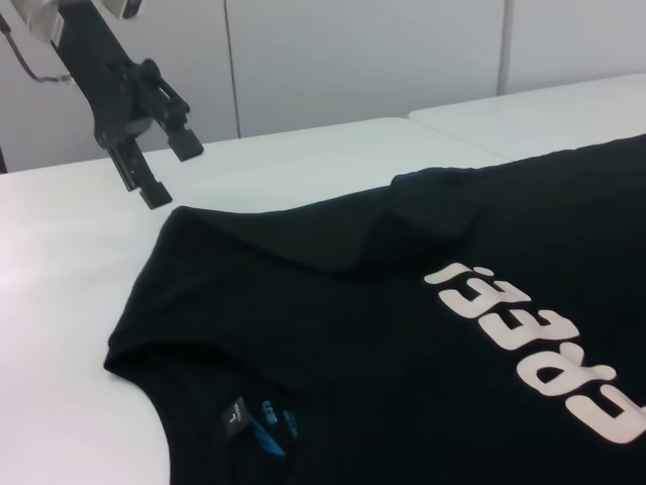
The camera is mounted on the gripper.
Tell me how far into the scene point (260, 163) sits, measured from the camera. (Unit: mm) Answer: Close to 670mm.
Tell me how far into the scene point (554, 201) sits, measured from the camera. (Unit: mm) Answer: Close to 536mm.
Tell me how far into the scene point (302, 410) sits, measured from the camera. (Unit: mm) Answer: Close to 305mm.
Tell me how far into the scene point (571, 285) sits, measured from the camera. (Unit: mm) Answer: Close to 408mm.
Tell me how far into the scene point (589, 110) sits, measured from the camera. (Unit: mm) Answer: Close to 806mm.
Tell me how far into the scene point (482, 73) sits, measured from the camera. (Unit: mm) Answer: Close to 904mm.
